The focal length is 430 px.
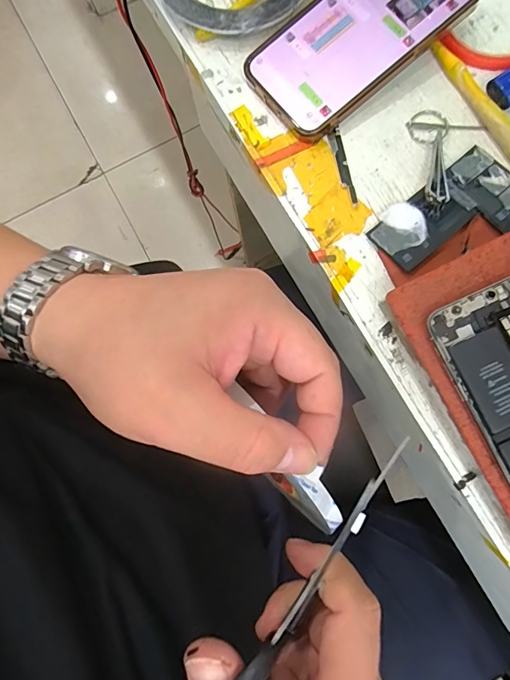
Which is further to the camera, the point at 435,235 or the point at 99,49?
the point at 99,49

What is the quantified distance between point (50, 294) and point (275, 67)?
0.771 ft

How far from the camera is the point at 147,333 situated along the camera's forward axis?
164mm

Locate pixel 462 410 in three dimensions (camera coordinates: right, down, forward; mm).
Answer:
(118, 40, 245)

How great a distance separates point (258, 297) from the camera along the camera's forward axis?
16.6cm

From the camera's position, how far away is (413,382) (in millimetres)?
279

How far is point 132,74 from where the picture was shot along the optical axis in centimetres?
117.4

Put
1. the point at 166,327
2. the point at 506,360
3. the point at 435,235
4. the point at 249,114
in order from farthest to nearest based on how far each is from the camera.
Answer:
the point at 249,114
the point at 435,235
the point at 506,360
the point at 166,327

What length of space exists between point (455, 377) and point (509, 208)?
0.421 feet

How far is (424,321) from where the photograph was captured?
25.2cm

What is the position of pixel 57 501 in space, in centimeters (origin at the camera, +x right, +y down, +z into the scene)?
(-10.0, 8.1, 22.9)

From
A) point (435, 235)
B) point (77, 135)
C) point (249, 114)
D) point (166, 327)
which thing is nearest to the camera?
point (166, 327)

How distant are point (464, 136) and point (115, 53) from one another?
4.086 ft

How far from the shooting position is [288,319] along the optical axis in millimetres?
171

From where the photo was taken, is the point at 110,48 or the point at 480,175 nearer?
the point at 480,175

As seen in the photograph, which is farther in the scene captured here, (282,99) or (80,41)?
(80,41)

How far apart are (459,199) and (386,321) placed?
9.9cm

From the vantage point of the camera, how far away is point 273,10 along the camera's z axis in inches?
12.13

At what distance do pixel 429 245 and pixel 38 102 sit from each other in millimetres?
1332

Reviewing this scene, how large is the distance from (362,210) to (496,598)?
0.371 metres

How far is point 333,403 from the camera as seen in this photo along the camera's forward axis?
18.1 centimetres

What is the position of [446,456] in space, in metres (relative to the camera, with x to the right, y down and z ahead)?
(0.120, 0.073, 0.272)

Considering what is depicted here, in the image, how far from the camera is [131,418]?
16.3 centimetres
